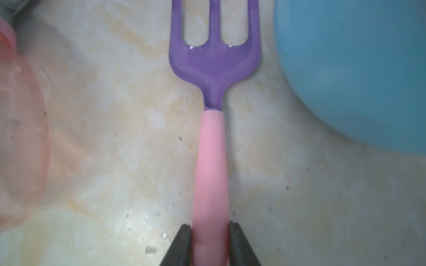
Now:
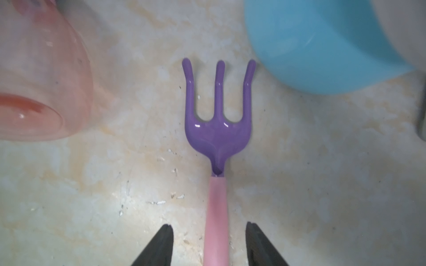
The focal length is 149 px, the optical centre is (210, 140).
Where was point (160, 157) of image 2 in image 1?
[150, 247]
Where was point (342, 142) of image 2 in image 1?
out of view
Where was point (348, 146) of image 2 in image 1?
out of view
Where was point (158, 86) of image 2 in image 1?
[150, 137]
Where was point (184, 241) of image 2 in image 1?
out of view
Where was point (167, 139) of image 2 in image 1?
[161, 219]
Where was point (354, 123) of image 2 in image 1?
out of view
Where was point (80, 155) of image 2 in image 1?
[36, 243]
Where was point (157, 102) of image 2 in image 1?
[148, 161]
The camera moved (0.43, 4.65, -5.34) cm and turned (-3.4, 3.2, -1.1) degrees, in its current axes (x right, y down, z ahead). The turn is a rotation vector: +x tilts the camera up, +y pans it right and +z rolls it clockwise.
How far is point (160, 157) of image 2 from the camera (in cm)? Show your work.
Same point in image 1: (150, 247)
Lens distortion: small, but non-square pixels can throw off triangulation
Depth ≈ 16.1 cm
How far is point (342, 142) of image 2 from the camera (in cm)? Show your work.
Same point in image 1: out of view, so can't triangulate
Depth ≈ 16.7 cm
